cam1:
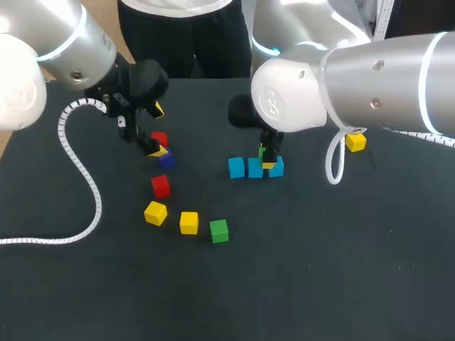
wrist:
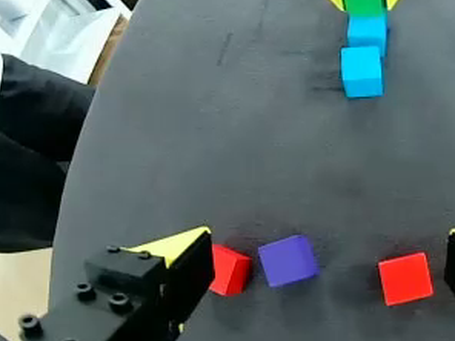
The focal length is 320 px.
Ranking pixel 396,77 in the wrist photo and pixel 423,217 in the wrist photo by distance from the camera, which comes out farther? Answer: Pixel 396,77 in the wrist photo.
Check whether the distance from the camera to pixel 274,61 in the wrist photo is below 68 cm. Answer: Yes.
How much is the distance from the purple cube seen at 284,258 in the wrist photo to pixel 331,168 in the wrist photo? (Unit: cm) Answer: Roughly 8.0 cm.
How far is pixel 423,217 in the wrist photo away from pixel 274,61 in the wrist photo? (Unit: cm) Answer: Roughly 19.0 cm.
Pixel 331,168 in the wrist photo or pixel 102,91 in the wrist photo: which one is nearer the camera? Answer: Pixel 331,168 in the wrist photo.
